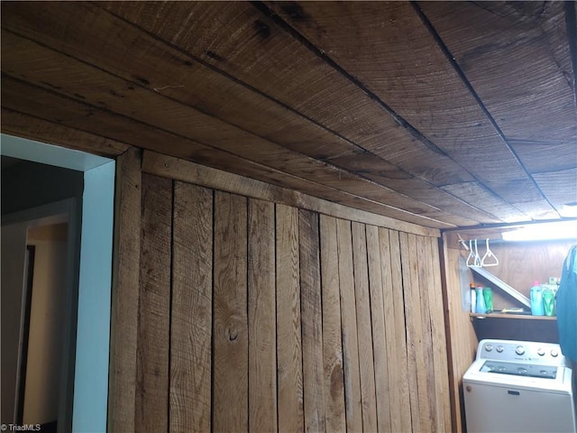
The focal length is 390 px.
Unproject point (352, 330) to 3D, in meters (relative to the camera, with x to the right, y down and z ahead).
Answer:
(0.31, 0.56, 1.92)

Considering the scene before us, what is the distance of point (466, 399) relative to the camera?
2.84 m

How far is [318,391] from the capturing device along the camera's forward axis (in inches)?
64.5

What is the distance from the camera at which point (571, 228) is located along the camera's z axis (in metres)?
2.72

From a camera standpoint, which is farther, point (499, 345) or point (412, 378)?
point (499, 345)

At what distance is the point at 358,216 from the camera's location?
6.68ft

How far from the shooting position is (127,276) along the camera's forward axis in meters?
0.99

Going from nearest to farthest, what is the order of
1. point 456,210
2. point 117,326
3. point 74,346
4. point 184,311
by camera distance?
point 117,326
point 184,311
point 74,346
point 456,210

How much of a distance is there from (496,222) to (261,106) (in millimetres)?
2506

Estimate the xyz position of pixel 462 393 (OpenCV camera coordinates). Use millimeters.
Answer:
(1297, 1317, 2908)

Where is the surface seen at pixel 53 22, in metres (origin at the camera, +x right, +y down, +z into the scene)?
(-0.30, -0.24, 0.49)

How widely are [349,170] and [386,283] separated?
3.96 feet

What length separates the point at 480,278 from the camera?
3.50 metres

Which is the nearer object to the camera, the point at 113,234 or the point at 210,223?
the point at 113,234

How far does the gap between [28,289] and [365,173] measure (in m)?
4.01

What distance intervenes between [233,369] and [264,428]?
0.90ft

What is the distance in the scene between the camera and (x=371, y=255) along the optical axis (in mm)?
2162

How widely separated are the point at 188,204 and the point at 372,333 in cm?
132

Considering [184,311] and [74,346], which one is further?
[74,346]

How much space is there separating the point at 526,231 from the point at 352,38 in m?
2.81

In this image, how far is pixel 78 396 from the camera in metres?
1.00

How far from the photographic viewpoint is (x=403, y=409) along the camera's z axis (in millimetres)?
2234

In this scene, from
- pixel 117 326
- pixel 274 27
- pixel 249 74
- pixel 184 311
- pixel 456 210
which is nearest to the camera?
pixel 274 27
